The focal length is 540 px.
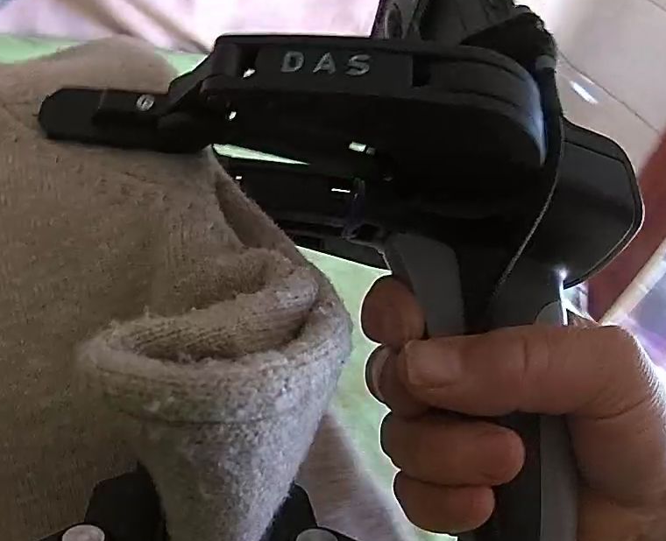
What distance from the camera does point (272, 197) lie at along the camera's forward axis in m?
0.162

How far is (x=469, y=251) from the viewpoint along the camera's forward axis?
13.5cm

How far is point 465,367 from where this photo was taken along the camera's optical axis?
0.121 m

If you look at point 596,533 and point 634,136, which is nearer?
point 596,533

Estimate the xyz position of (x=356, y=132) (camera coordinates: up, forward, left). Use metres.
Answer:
(0.028, 0.110, -0.006)

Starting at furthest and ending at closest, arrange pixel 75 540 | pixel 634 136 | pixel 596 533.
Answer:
pixel 634 136 → pixel 596 533 → pixel 75 540

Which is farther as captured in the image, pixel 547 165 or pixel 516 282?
pixel 516 282

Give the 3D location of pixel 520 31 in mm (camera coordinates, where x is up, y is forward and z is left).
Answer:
(52, 107, -44)

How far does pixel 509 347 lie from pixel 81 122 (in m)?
0.121

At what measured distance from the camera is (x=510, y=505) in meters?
0.123

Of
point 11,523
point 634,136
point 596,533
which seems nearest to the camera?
point 11,523

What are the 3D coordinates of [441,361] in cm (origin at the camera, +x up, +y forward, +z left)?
(-2.0, 12.2, -2.5)

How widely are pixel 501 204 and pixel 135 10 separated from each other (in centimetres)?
43.0

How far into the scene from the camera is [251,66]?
0.342 feet

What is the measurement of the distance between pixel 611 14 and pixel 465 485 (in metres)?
2.028

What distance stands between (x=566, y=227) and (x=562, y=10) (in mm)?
1771

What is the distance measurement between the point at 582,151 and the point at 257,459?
102 mm

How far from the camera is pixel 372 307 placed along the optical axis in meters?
0.141

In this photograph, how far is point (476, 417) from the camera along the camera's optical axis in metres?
0.130

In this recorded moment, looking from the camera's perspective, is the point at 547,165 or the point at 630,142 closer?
the point at 547,165

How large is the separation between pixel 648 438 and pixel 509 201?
0.231 feet

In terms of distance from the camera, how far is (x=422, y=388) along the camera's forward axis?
12.4 centimetres

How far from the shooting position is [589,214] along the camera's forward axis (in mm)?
119
